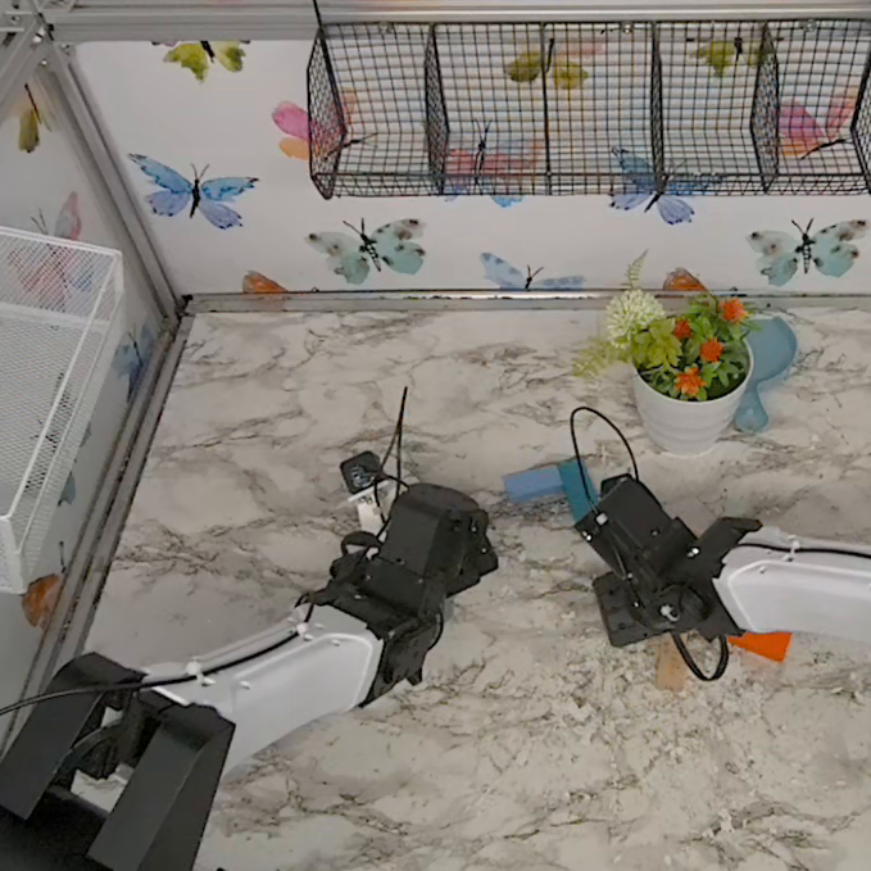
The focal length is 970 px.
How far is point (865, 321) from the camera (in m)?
1.228
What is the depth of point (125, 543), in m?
1.023
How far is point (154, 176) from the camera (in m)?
1.127
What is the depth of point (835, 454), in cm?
109.4
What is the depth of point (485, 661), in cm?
93.6
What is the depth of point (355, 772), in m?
0.872
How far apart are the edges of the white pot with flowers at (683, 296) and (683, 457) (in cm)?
19.5
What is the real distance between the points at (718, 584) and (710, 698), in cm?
27.9
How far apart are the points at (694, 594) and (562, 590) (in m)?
0.303
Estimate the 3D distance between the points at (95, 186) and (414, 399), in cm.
42.8
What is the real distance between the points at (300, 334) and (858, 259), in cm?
71.4
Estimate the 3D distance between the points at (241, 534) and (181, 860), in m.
0.591
